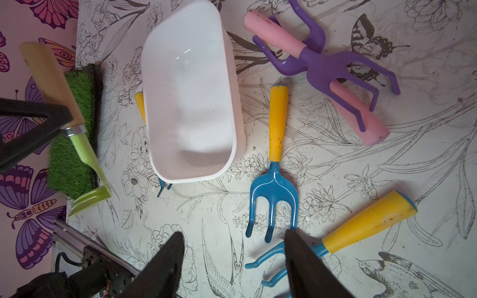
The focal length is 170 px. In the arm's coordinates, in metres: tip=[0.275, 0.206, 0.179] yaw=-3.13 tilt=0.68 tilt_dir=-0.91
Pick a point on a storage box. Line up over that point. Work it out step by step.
Storage box: at (188, 103)
Spot straight below the gripper: (284, 190)
Error right in the image ≈ -0.179 m
Error up in the image ≈ 0.140 m
Image right, in the arm's axes = (cos(yaw), sin(yaw)) = (cos(-3.13), sin(-3.13)) = (-1.000, -0.012)
Image up, in the arm's axes = (-sin(yaw), cos(yaw)) = (0.012, -1.000)
Move = error right × image right + error up × image up = -0.179 × (-1.000, -0.012) + 0.140 × (0.012, -1.000) = (0.181, -0.138) m
New position = tip + move = (0.275, 0.206) + (0.181, -0.138) = (0.456, 0.068) m
Distance to move = √(0.181² + (-0.138)²) = 0.228 m
Lined up to begin with (within 0.02 m)? 0.228 ≥ 0.02, so no
